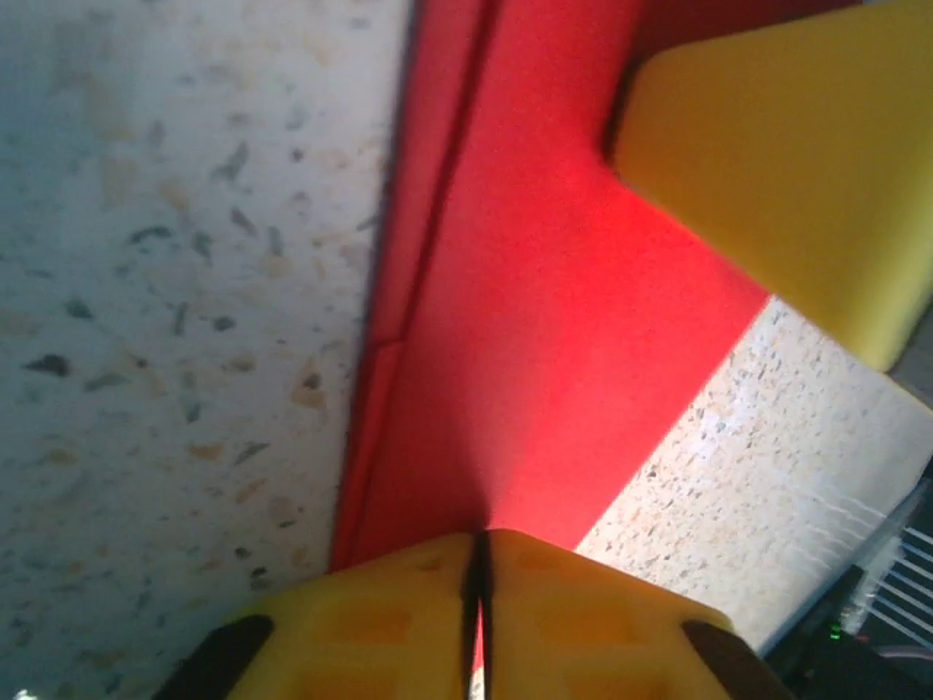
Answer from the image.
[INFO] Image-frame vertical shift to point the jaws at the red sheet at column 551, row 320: Up
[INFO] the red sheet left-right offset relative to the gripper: 1 cm to the right
